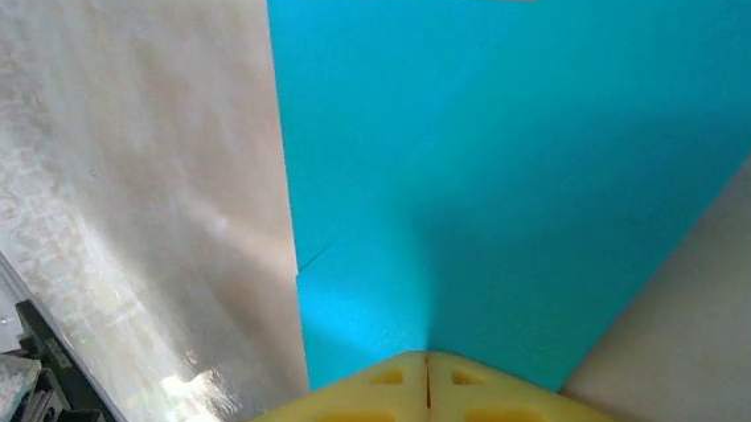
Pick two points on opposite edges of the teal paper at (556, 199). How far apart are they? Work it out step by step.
Real size ~ 3.3 cm
Endpoints: (448, 107), (648, 278)
Size in pixels = sqrt((648 - 448)**2 + (278 - 107)**2) = 263 px
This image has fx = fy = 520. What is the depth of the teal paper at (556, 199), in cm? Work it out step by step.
Distance = focal length * real size / size in pixels = 520 * 3.3 / 263 = 6.5 cm
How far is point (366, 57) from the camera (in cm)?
7.9
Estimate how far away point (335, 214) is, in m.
0.098
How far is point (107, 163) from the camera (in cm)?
18.6
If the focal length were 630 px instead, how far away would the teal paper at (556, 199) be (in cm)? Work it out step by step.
Distance = focal length * real size / size in pixels = 630 * 3.3 / 263 = 7.9 cm
